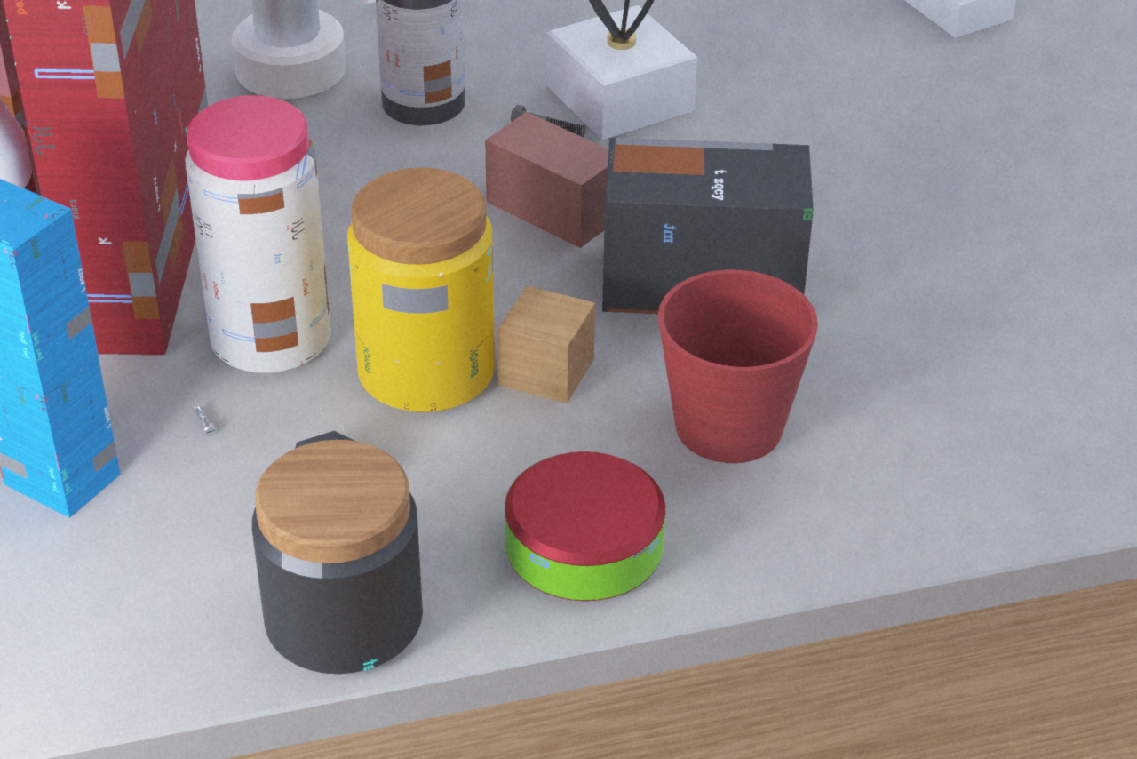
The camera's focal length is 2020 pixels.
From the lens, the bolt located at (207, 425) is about 1145mm away.
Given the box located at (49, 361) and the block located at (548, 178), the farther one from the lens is the block.
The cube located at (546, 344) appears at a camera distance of 1150mm.
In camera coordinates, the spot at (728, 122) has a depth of 1397mm.
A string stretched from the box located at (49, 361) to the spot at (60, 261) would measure 55mm.
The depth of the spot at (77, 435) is 1077mm.
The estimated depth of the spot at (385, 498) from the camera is 977mm.
